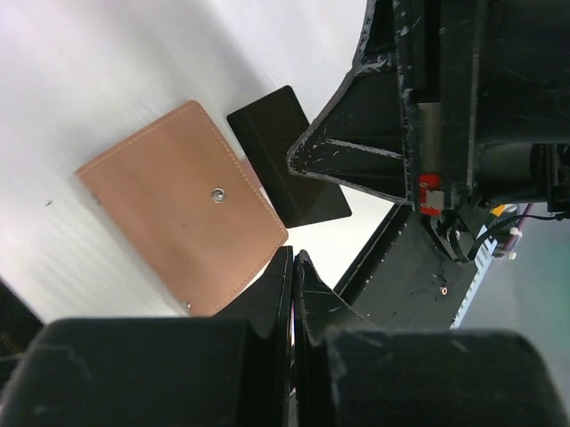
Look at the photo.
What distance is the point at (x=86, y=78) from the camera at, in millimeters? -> Looks like 179mm.
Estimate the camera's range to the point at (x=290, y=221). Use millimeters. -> Maybe 230mm.
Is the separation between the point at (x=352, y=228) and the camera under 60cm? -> Yes.
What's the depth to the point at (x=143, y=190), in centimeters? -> Roughly 17.8cm from the viewpoint.
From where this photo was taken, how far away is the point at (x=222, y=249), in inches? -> Looks like 7.9in.
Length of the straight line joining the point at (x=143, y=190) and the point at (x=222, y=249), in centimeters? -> Around 5.3cm, point to point.
